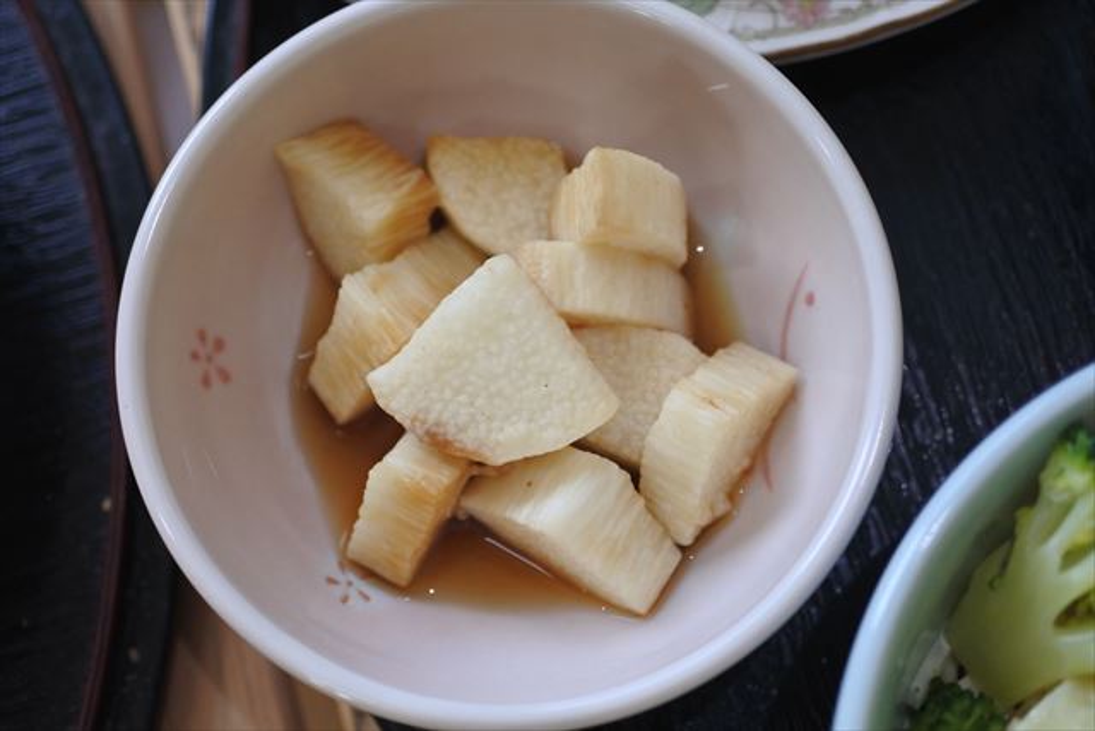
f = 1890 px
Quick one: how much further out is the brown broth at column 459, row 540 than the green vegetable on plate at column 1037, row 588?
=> The distance from the camera to the brown broth at column 459, row 540 exceeds that to the green vegetable on plate at column 1037, row 588 by 4.1 cm.
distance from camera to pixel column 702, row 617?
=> The camera sees pixel column 702, row 617 at a depth of 27.6 cm.
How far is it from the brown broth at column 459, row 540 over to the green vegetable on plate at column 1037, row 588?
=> Measured in 3D, the distance from the brown broth at column 459, row 540 to the green vegetable on plate at column 1037, row 588 is 9.0 cm.
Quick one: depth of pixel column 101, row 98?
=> Relative to the camera, pixel column 101, row 98 sits at a depth of 32.8 cm.
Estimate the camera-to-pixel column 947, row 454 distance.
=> Pixel column 947, row 454 lies at roughly 30.4 cm from the camera.
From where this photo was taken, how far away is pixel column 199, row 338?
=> In camera coordinates, pixel column 199, row 338 has a depth of 29.2 cm.
